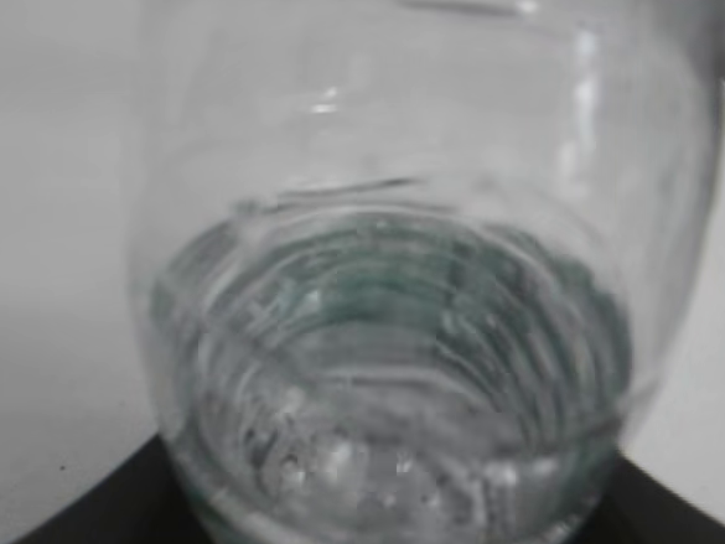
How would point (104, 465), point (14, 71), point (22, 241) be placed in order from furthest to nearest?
point (14, 71) > point (22, 241) > point (104, 465)

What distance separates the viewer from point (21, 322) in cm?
17.8

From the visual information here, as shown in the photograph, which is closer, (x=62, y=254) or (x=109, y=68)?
(x=62, y=254)

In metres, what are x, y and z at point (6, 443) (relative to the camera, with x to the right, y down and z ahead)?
(-0.087, 0.042, 0.151)

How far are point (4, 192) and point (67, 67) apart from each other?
3.73 inches

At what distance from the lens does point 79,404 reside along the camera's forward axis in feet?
0.527

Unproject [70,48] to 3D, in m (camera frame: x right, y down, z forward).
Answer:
(-0.143, -0.110, 0.297)

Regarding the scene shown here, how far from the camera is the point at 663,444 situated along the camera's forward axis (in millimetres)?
167

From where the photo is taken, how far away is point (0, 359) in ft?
0.552

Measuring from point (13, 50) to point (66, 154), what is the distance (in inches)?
3.99

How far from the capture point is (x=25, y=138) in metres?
0.244

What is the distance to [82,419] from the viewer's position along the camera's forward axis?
0.158m

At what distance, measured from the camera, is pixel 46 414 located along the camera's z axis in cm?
15.8

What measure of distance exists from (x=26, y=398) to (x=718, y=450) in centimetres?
18.3

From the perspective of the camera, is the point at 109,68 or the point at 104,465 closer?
the point at 104,465

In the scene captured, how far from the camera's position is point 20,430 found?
0.154 metres

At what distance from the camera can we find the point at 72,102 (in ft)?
0.868

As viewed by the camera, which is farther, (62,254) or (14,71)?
(14,71)

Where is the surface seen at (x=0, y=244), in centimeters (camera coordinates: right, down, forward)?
(-11.8, -0.9, 20.0)

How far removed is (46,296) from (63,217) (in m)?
0.038

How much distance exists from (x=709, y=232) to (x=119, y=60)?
0.270 metres

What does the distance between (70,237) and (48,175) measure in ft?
0.126

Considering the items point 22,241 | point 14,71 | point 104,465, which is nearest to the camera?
point 104,465
